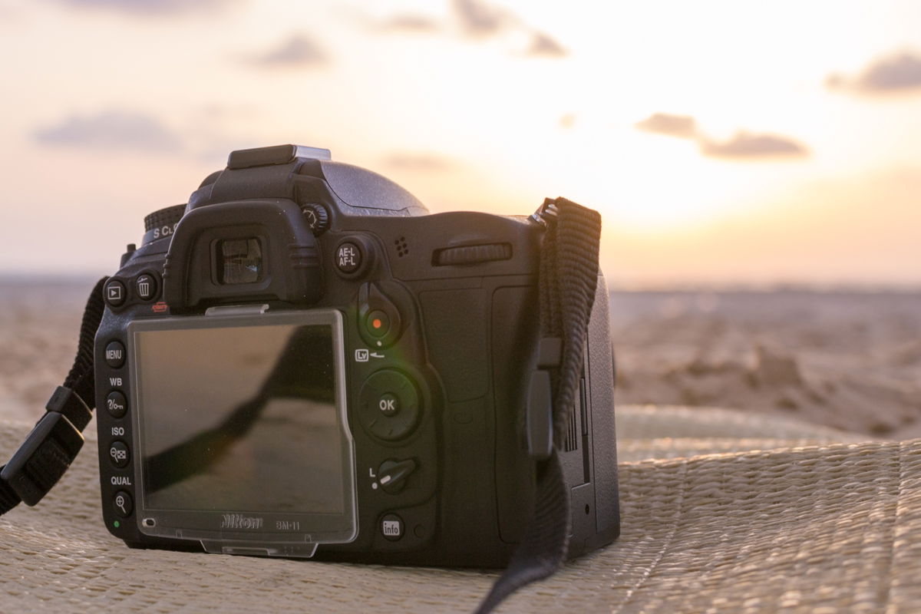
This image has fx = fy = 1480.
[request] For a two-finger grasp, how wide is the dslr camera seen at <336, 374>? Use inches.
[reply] about 5.3 inches
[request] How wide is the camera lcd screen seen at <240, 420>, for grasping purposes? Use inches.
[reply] about 2.2 inches
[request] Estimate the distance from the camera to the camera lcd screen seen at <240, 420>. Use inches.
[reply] about 15.2 inches
